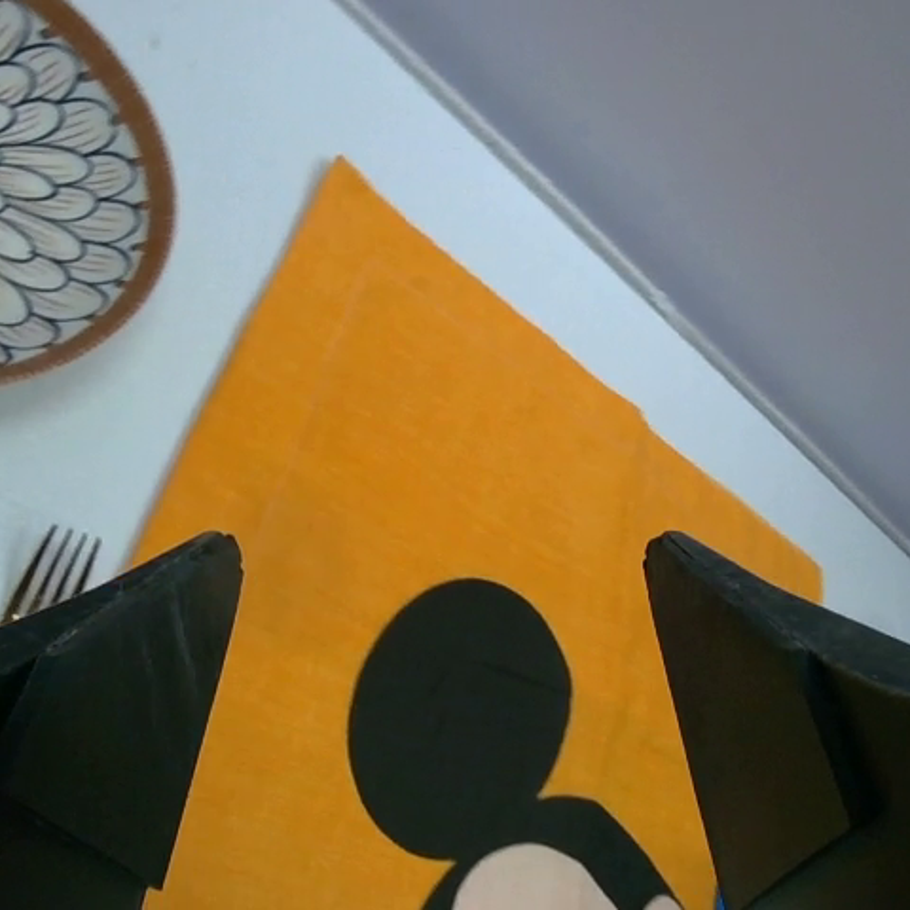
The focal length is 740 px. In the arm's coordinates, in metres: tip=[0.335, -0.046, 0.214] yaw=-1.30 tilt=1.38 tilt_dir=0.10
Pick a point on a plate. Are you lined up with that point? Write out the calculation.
Plate: at (18, 198)
Spot straight below the gripper: (125, 669)
Offset right in the picture ≈ -0.081 m
Offset up in the picture ≈ 0.186 m
Picture right, in the arm's axes = (cos(yaw), sin(yaw)) = (cos(-1.30), sin(-1.30)) = (0.267, -0.964)
Picture up, in the arm's axes = (-sin(yaw), cos(yaw)) = (0.964, 0.267)
Move = offset right · picture right + offset up · picture up = -0.081 · (0.267, -0.964) + 0.186 · (0.964, 0.267) = (0.158, 0.128) m
Target = tip + move = (0.335, -0.046) + (0.158, 0.128) = (0.493, 0.082) m
Distance to move = √(0.158² + 0.128²) = 0.203 m
Lined up (within 0.02 m)? 0.203 ≥ 0.02, so no
